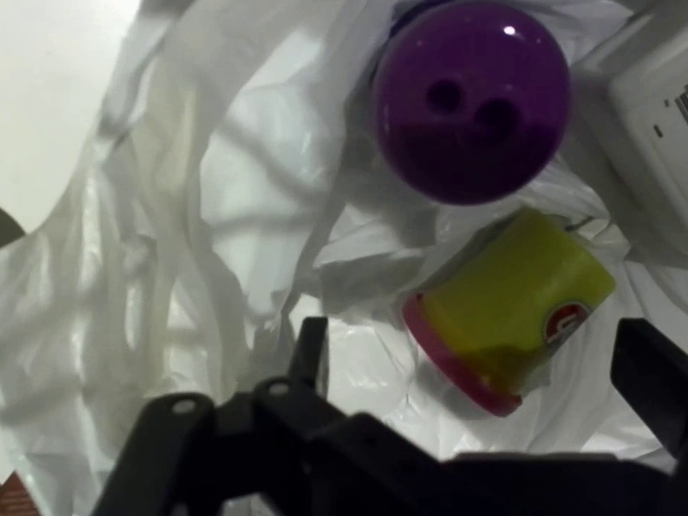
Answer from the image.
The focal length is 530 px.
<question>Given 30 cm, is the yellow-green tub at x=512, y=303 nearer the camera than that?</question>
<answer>Yes.</answer>
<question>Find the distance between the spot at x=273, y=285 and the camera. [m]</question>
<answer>0.163 m.</answer>
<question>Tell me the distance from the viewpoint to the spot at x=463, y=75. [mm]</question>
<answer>111 mm.</answer>
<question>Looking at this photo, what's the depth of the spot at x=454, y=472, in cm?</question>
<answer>8.2 cm.</answer>
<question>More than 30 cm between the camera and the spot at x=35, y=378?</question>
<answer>No.</answer>
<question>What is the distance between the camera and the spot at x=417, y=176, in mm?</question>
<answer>124 mm.</answer>
